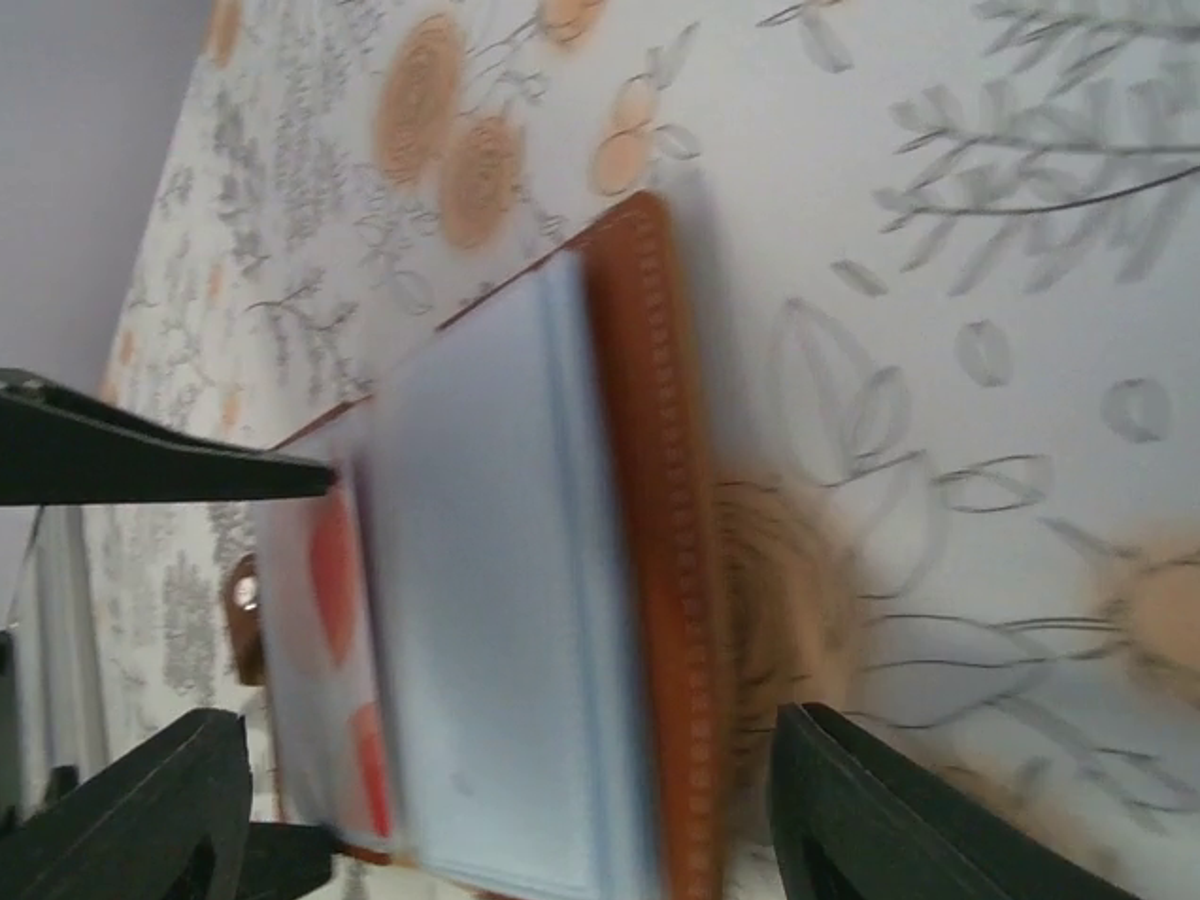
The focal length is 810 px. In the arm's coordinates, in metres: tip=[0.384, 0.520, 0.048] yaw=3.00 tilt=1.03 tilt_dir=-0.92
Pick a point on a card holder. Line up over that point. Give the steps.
Card holder: at (517, 457)
Spot straight below the gripper: (665, 730)
Offset right in the picture ≈ -0.023 m
Offset up in the picture ≈ 0.041 m
Picture right, in the arm's axes = (cos(yaw), sin(yaw)) = (cos(3.00), sin(3.00)) = (-0.990, 0.141)
Picture up, in the arm's axes = (-sin(yaw), cos(yaw)) = (-0.141, -0.990)
Move = offset right × picture right + offset up × picture up = -0.023 × (-0.990, 0.141) + 0.041 × (-0.141, -0.990) = (0.017, -0.044) m
New position = tip + move = (0.384, 0.520) + (0.017, -0.044) = (0.401, 0.476) m
Length of the move = √(0.017² + (-0.044)²) = 0.047 m
Lined up before the move (within 0.02 m)? 0.047 ≥ 0.02, so no
